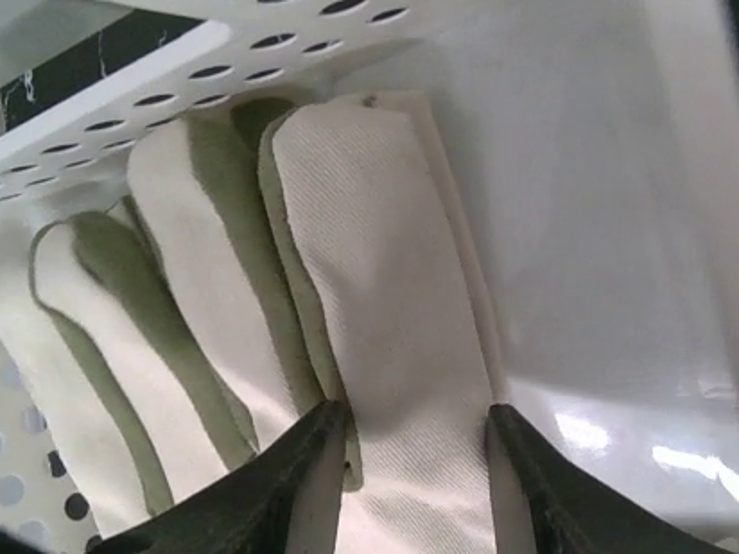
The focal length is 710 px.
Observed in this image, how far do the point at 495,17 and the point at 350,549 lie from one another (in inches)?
4.78

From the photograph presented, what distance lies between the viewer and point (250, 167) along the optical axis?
6.06 inches

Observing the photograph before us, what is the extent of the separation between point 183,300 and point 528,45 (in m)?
0.09

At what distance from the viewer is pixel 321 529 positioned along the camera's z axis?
0.12 m

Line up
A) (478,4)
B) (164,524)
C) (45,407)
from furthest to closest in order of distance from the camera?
1. (45,407)
2. (478,4)
3. (164,524)

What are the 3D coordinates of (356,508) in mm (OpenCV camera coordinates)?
(-3, 52, 155)

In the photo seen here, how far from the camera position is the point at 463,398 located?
0.15m

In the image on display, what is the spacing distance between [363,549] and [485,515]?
0.03 meters

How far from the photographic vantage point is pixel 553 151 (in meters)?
0.15

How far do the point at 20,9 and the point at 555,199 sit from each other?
0.10 meters

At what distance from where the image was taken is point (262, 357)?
150 millimetres

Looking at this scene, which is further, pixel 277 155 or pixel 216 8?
pixel 277 155

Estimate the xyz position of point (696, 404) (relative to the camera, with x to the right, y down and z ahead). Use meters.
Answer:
(0.070, 0.027, 0.145)

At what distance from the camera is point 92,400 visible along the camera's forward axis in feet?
0.59

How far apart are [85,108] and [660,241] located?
114mm

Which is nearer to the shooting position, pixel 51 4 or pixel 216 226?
pixel 51 4

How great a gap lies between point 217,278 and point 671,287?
95 mm

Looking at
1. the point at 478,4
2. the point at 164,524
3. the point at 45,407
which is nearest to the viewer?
the point at 164,524

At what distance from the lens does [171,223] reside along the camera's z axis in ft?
0.52

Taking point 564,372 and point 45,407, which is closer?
point 564,372

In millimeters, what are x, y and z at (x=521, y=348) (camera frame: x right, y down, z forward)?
(35, 17, 159)

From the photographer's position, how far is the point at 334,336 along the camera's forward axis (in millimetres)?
142

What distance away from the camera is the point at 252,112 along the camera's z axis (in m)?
0.16
